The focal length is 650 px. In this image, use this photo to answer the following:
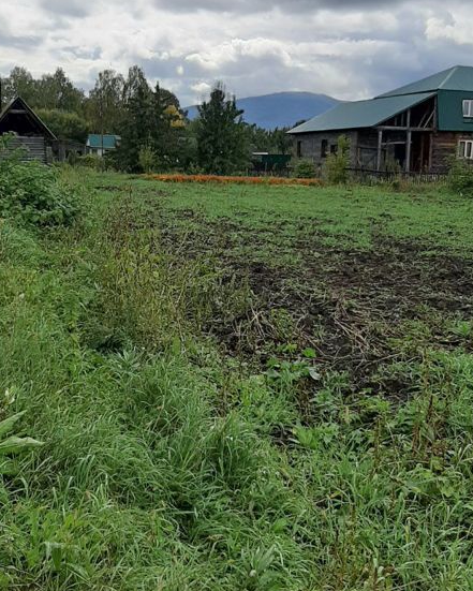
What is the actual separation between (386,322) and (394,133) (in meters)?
34.5

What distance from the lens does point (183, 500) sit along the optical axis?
3033 mm

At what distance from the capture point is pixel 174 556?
257 centimetres

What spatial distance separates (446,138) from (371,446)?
3541cm

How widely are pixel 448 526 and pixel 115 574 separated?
1.54 m

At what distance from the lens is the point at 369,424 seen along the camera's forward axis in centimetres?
393

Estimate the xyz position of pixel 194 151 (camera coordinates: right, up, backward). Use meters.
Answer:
(-2.42, 8.33, -37.24)

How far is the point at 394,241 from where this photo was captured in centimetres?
1109

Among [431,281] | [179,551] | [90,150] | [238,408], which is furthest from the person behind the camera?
[90,150]

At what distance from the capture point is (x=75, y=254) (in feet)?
23.5

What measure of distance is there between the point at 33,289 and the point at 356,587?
367cm

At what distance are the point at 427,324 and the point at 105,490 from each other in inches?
150

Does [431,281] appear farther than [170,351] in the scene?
Yes

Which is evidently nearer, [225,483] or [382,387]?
[225,483]

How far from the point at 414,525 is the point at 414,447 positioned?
61 centimetres

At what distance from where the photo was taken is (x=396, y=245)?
10.7 meters

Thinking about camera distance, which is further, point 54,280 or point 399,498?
point 54,280

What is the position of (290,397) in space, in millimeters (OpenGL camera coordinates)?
(338, -645, -4244)

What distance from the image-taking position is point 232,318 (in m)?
5.81

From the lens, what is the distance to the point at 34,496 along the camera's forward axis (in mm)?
2702

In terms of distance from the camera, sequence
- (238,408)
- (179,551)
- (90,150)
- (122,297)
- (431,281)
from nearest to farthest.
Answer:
(179,551), (238,408), (122,297), (431,281), (90,150)

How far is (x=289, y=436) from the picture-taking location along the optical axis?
12.4 ft

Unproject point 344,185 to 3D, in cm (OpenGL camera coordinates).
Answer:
(466, 479, -2824)
